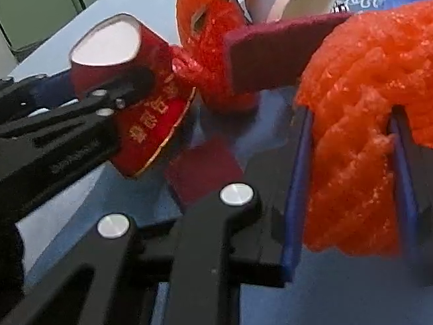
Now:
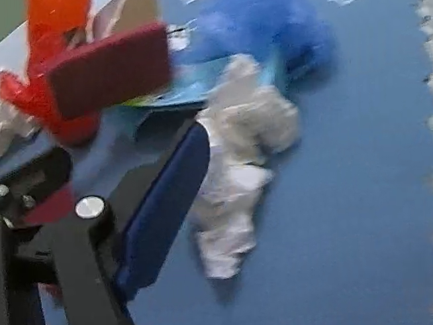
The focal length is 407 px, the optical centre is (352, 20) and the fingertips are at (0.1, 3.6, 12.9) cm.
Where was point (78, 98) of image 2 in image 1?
[256, 72]
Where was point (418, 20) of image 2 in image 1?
out of view
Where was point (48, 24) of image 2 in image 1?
out of view
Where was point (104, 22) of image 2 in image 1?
out of view
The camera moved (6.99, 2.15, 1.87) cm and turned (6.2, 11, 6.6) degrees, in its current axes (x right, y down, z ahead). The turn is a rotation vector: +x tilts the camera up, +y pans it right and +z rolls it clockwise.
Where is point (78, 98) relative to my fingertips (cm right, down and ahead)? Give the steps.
Same point in image 1: (256, 72)
Lens distortion: too large to triangulate
Depth ≈ 18.6 cm
Right of the camera ≈ -15.3 cm
Down from the camera ≈ 4.4 cm
Offset = (right, down, depth) - fingertips = (-15.3, 4.4, 18.6) - (0.1, 3.6, 12.9) = (-15.4, 0.8, 5.7) cm
If I closed now, would that point be between the fingertips? no
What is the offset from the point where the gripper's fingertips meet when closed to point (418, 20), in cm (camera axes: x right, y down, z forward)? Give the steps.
Same point in image 1: out of view, so can't triangulate
Depth ≈ 31.8 cm
Right of the camera = (x - centre x) * depth / focal length = (418 - 352) * 31.8 / 407 = 5.2 cm
Down from the camera = (y - centre y) * depth / focal length = (20 - 20) * 31.8 / 407 = 0.0 cm
Offset = (right, down, depth) - fingertips = (5.2, 0.0, 31.8) - (0.1, 3.6, 12.9) = (5.1, -3.6, 18.9) cm
If I closed now, would that point be between the fingertips? no
